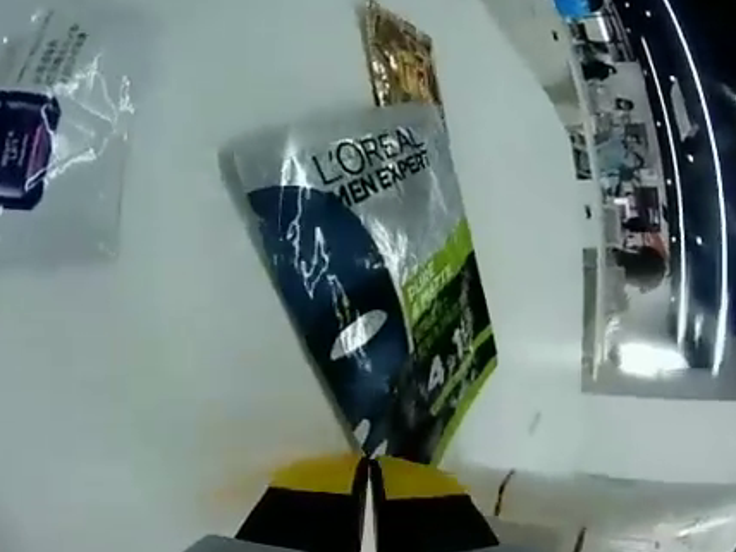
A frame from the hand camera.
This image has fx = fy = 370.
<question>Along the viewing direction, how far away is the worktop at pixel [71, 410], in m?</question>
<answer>0.056 metres.</answer>
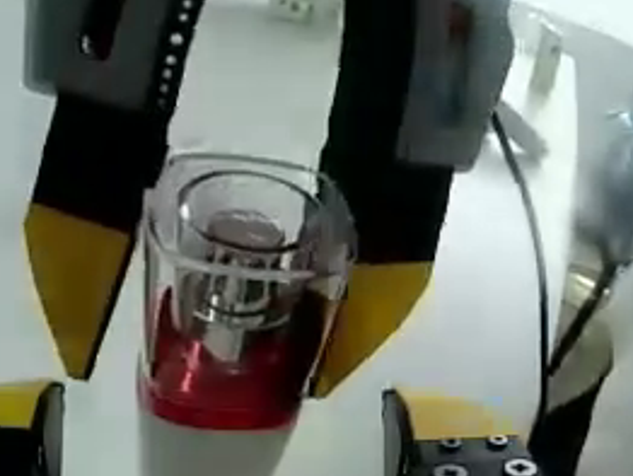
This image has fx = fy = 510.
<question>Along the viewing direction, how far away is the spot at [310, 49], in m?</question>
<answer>0.835 metres.</answer>
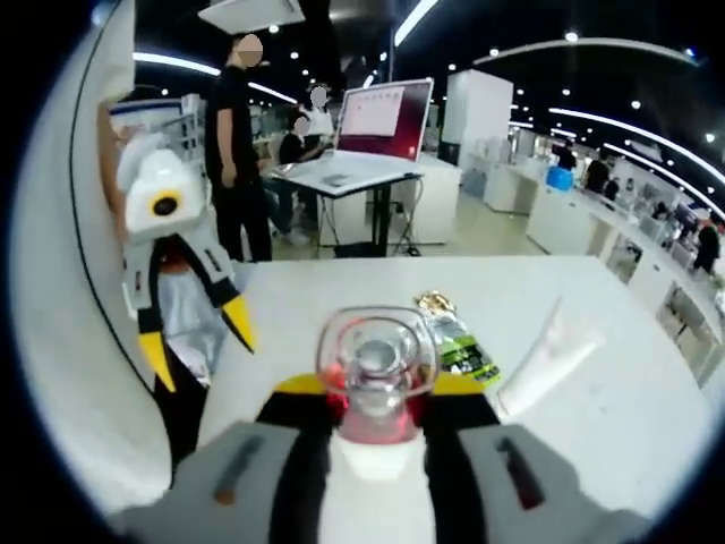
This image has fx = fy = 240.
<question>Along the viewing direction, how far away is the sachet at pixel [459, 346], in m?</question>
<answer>0.345 metres.</answer>
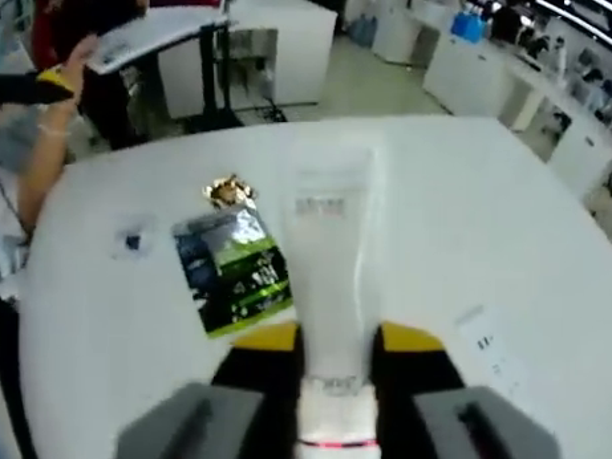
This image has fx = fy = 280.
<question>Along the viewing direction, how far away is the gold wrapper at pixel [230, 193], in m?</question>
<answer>0.387 metres.</answer>
